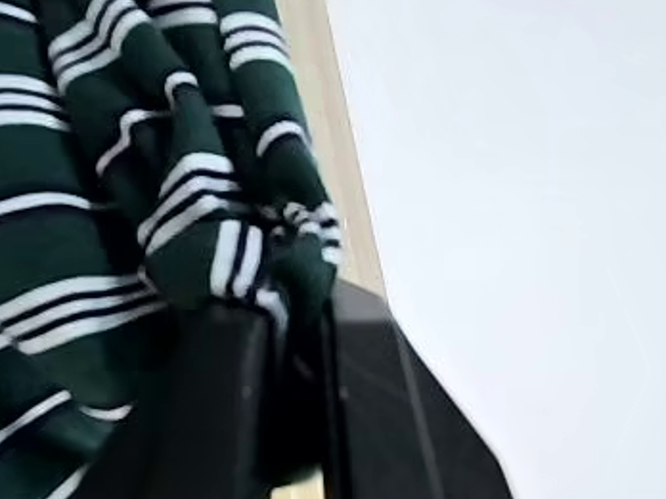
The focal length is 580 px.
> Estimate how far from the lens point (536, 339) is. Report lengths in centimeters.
64.3 cm.
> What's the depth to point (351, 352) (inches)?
Close to 2.8 in.
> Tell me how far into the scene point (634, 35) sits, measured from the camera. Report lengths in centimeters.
Approximately 63.9 cm.
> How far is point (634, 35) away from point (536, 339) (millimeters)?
I get 321 mm.
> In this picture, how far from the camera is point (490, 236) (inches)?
26.0 in, roughly.
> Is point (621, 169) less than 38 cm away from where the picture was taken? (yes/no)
no
